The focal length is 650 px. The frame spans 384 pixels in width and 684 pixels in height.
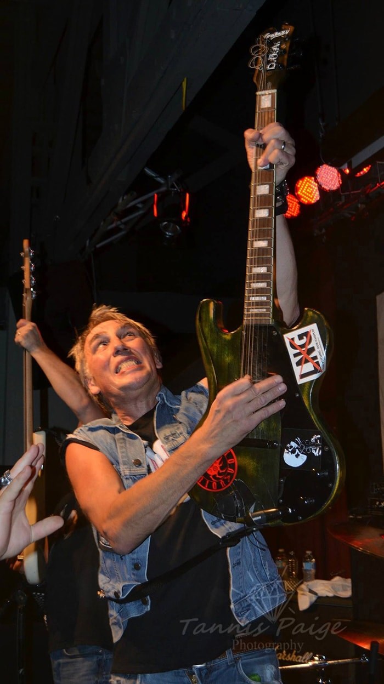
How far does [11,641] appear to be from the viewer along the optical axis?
3984 millimetres

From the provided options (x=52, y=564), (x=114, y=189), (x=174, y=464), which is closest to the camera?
(x=174, y=464)

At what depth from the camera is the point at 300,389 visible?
1828 millimetres

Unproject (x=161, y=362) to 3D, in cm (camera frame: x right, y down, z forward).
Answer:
(-13, 9, 282)

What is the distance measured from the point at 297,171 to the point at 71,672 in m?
4.54

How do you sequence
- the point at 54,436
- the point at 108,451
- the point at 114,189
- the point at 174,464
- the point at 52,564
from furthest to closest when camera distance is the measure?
the point at 114,189, the point at 54,436, the point at 52,564, the point at 108,451, the point at 174,464

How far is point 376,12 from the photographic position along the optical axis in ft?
15.2

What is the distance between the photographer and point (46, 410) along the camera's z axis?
7680 mm

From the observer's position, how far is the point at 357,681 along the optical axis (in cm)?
341

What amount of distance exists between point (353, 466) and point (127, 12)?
3.88m

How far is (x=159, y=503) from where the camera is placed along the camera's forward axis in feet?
5.95

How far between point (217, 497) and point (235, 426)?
0.31 meters

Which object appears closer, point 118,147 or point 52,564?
point 52,564

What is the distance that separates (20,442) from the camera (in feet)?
24.3

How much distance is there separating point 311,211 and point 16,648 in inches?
157

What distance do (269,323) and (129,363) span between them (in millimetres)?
791

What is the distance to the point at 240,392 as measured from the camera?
68.3 inches

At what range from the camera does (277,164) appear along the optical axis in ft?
6.63

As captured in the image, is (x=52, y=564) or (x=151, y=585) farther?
(x=52, y=564)

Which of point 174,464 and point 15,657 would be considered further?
point 15,657

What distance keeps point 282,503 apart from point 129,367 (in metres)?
0.90

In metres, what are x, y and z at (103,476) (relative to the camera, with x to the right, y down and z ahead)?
(-0.28, 0.43, 2.08)

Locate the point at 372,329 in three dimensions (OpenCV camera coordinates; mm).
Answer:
(1536, -110, 5523)
